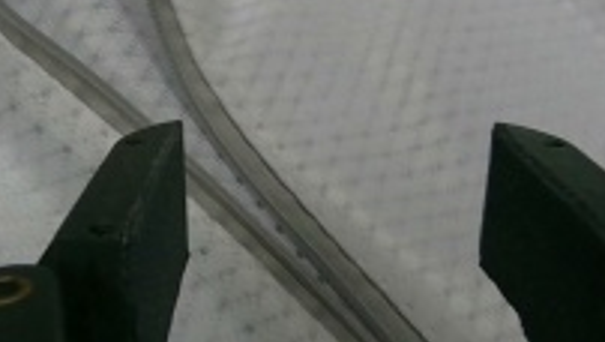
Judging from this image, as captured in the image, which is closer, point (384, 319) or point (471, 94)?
point (384, 319)

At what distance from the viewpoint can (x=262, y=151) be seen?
14.5 cm

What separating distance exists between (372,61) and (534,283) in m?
0.086

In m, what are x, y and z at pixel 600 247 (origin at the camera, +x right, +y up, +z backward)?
(0.033, -0.008, -0.074)

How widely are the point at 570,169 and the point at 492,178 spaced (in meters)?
0.014

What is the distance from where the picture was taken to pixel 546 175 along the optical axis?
8.6 centimetres

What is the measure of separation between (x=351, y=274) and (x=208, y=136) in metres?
0.043

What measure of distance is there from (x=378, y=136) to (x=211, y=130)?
0.040 meters

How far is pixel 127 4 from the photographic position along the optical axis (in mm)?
147

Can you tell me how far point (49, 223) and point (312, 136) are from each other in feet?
0.196

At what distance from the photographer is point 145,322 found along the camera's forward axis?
0.246 feet

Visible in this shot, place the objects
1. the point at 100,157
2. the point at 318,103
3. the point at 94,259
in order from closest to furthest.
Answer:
the point at 94,259 → the point at 100,157 → the point at 318,103

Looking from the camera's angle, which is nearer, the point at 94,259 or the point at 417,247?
the point at 94,259

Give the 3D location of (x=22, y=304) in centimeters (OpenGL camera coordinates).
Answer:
(-2.8, -1.3, -6.5)

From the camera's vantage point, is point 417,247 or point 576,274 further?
point 417,247

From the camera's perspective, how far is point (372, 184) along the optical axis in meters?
0.149

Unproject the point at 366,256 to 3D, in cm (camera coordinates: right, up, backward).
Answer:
(1.4, -1.8, -14.2)

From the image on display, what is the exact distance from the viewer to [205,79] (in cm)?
14.7

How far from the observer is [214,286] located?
0.131 metres

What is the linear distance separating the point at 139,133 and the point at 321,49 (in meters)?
0.074

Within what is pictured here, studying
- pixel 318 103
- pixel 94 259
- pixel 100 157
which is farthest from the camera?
pixel 318 103

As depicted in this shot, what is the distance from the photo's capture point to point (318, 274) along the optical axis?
0.138 metres

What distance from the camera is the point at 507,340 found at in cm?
14.1
